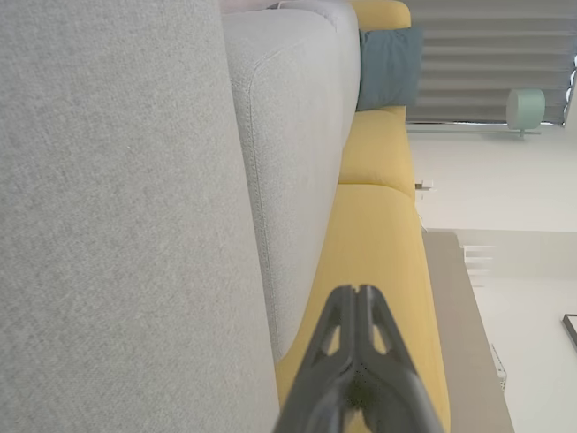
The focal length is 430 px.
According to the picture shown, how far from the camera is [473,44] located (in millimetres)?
3370

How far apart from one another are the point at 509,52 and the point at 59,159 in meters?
3.86

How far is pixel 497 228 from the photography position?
202.8cm

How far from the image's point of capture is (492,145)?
3.13m

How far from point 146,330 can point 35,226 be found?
0.09 m

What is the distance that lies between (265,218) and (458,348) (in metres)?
0.95

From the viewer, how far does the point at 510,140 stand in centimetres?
323.6

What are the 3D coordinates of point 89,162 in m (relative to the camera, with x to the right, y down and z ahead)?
(-0.085, -0.023, 0.203)

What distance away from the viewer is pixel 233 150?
413 mm

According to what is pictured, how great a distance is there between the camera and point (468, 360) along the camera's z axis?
1247mm

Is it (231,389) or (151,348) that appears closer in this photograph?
(151,348)

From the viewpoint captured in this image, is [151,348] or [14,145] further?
[151,348]

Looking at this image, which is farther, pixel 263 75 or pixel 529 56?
pixel 529 56

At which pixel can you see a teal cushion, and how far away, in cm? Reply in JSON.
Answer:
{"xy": [388, 65], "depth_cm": 267.0}

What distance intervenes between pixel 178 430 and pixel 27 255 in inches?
6.14

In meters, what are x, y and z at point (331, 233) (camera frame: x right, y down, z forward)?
(0.140, 0.055, 1.384)

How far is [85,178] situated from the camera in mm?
201

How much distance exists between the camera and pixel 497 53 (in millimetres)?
3351
